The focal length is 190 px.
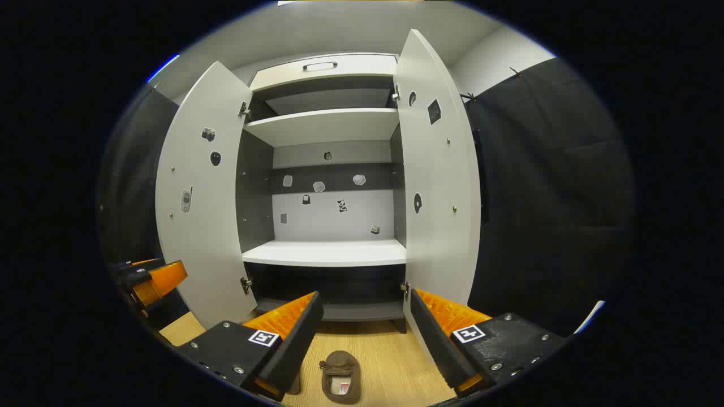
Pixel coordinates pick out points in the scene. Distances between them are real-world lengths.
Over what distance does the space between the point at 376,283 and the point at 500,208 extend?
32.66 inches

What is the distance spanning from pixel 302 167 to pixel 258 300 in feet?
2.02

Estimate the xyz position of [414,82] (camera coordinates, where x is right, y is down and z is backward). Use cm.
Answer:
(10.8, -29.9, -28.4)

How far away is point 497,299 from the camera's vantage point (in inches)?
28.29

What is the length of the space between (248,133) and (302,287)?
0.67 meters

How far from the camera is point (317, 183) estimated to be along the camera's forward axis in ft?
2.36

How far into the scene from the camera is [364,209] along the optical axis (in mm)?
731

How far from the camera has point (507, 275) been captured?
71.1 centimetres

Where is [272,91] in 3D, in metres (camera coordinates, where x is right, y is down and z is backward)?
(-0.320, -0.468, -0.456)

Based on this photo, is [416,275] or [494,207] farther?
[494,207]

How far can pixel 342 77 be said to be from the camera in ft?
1.42

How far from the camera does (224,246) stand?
363 millimetres

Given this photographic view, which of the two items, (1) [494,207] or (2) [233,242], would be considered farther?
(1) [494,207]

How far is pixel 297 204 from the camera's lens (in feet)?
2.35

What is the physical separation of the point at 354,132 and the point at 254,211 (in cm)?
48.8

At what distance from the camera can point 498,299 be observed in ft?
2.35

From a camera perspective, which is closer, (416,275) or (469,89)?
(416,275)
